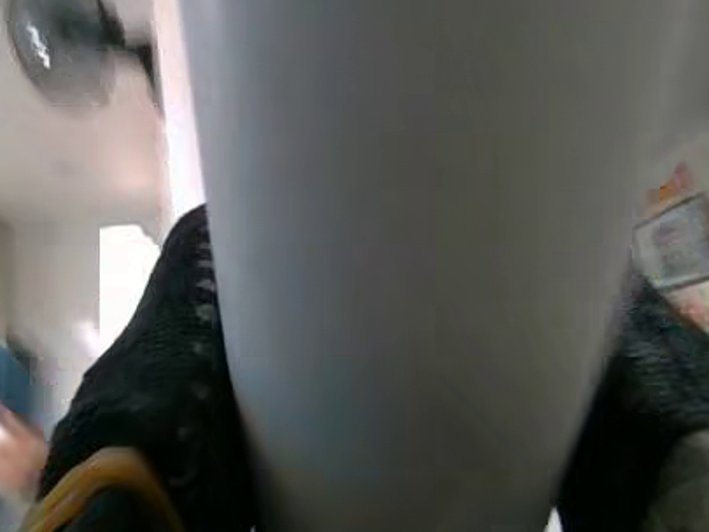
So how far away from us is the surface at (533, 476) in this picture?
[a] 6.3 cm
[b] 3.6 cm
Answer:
a
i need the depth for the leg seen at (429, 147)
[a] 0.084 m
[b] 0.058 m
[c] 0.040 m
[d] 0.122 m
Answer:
b
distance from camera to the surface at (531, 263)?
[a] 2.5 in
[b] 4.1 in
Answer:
a
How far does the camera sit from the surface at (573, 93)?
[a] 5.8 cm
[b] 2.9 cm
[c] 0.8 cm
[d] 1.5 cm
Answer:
a
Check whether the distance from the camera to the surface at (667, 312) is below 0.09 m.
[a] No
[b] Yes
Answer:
b
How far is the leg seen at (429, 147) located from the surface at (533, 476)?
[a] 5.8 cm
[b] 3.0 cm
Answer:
b
